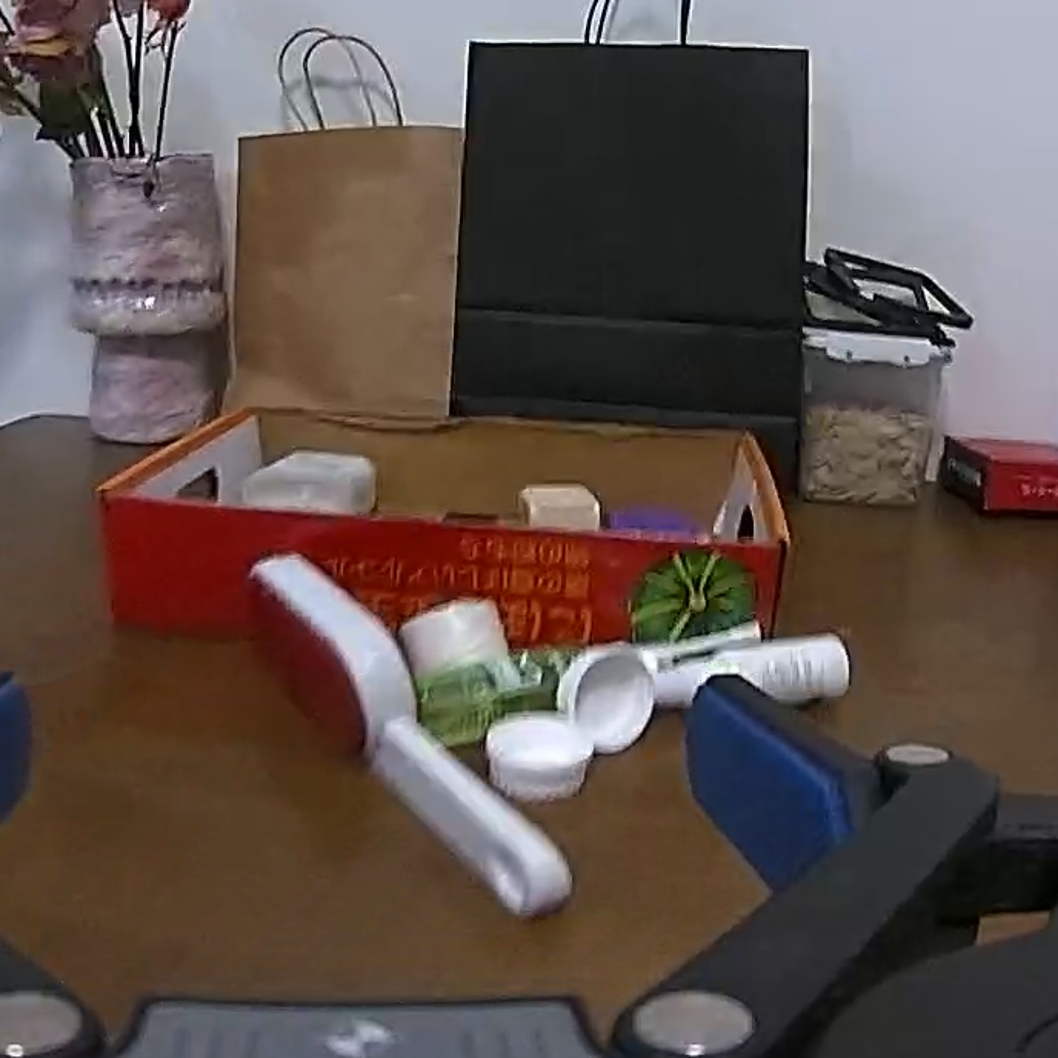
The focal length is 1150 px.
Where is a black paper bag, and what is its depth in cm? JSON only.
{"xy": [629, 256], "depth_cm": 79.5}
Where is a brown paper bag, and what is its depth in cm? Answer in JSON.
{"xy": [346, 214], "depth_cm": 91.0}
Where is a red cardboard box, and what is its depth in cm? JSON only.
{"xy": [176, 546], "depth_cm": 54.7}
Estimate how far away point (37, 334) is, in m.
1.10
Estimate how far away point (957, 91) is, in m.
0.79
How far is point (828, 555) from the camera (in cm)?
66.7
